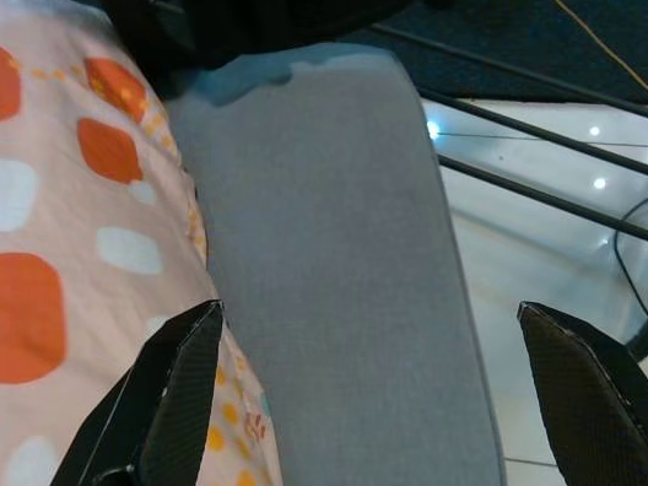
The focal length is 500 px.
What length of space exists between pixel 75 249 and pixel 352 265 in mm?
243

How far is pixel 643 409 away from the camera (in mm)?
75

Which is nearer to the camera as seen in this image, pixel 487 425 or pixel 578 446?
pixel 578 446

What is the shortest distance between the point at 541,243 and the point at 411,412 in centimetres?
61.7

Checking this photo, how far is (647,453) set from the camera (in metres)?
0.069

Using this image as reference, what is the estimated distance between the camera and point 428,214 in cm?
50.0

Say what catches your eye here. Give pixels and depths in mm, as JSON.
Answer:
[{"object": "pillow", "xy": [50, 247], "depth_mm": 297}, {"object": "bare seat", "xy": [333, 210], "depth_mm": 501}]

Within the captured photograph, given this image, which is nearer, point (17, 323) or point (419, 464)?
point (17, 323)

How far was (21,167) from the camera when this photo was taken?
330 millimetres

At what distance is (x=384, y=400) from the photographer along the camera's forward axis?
1.315ft

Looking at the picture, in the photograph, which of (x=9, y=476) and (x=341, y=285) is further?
(x=341, y=285)

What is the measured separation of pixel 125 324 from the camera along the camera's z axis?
28.5 cm

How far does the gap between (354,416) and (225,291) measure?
160 millimetres

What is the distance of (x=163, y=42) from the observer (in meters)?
0.519

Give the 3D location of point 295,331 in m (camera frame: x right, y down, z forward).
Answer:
(-0.025, 0.078, 0.432)

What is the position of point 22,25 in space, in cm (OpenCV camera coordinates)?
(-24.5, -17.7, 41.0)

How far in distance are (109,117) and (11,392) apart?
248 millimetres

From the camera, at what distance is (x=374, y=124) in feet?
1.829
